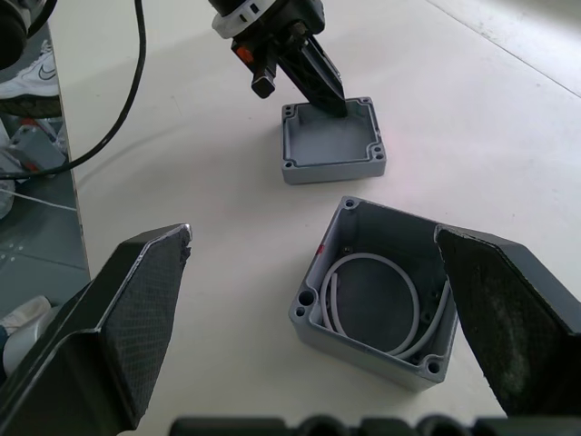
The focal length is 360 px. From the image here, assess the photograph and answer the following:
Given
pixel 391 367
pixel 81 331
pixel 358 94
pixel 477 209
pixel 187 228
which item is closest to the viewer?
pixel 81 331

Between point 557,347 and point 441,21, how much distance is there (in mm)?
374

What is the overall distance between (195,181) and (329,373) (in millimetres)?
170

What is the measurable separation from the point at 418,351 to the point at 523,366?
114 mm

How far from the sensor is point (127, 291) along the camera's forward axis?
0.221ft

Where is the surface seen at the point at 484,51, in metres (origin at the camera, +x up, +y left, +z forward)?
(0.149, -0.174, 0.314)

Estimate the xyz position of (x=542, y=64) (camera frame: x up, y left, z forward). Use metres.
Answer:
(0.128, -0.213, 0.295)

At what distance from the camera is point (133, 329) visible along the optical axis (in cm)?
6.8

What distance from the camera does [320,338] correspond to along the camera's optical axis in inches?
6.61

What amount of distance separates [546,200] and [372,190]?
0.355ft

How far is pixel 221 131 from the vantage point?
298mm

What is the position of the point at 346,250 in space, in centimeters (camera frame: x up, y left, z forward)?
(-2.1, -3.4, 22.2)

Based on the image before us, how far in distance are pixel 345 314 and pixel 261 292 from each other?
51 millimetres

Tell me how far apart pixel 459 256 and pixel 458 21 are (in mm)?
349

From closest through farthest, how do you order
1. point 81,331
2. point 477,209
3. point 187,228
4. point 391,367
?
point 81,331 < point 187,228 < point 391,367 < point 477,209

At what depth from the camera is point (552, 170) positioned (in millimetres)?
232

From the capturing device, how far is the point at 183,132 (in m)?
0.30

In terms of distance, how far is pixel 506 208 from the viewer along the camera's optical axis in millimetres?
220

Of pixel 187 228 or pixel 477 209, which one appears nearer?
pixel 187 228

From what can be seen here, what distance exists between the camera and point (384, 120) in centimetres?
27.8

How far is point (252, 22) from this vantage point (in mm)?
220

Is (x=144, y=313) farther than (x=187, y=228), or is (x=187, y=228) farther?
(x=187, y=228)

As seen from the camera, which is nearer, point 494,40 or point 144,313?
point 144,313
